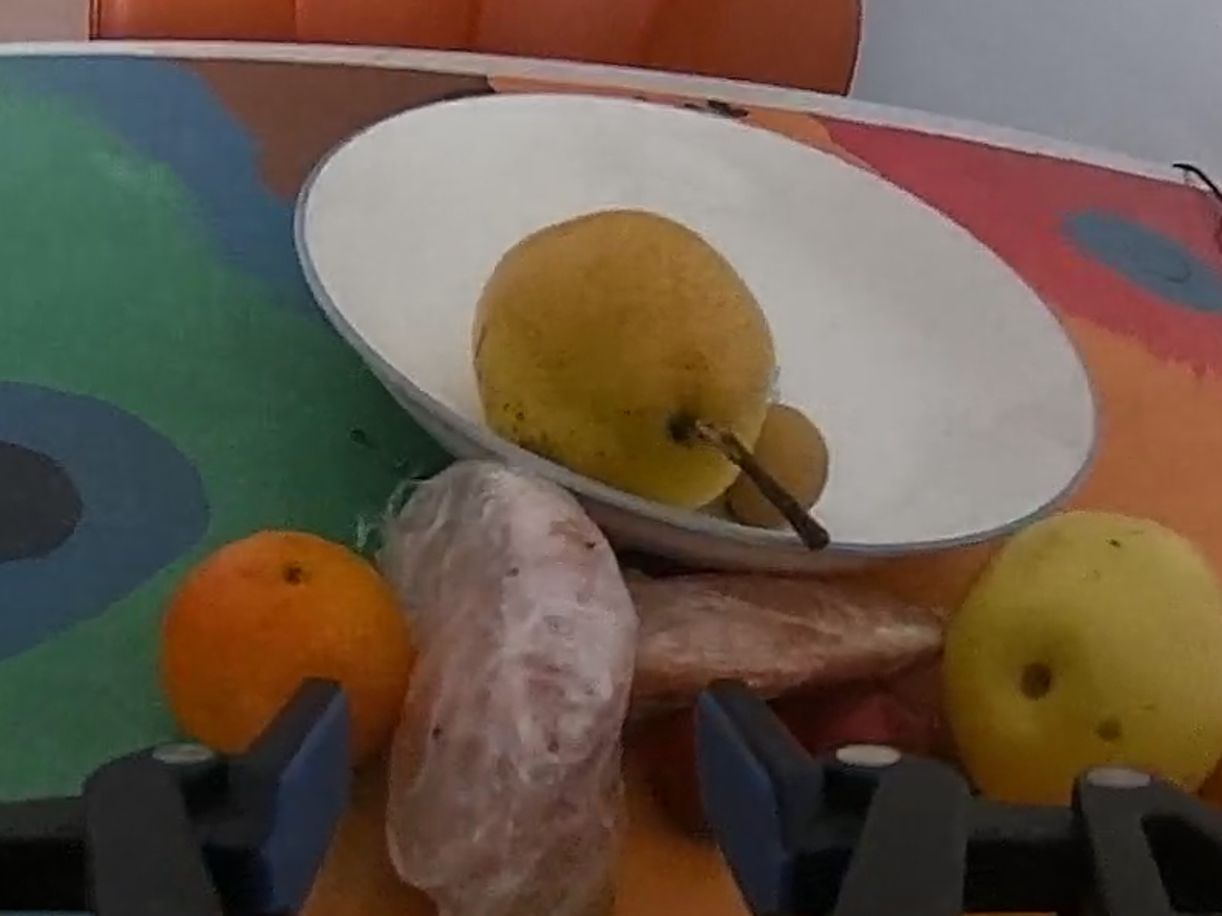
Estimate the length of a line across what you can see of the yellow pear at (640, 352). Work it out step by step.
Real size ≈ 5.8 cm
Opposite edges: (481, 297), (769, 397)
Size in the image = √((769 - 481)² + (397 - 297)²) = 305 px
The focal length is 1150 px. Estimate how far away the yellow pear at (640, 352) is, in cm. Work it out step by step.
Depth = focal length · real size / size in the image = 1150 · 5.8 / 305 = 21.9 cm
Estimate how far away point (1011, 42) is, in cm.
134.6
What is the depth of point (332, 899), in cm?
16.9
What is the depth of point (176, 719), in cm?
17.7
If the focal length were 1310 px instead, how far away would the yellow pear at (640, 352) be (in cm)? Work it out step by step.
Depth = focal length · real size / size in the image = 1310 · 5.8 / 305 = 24.9 cm
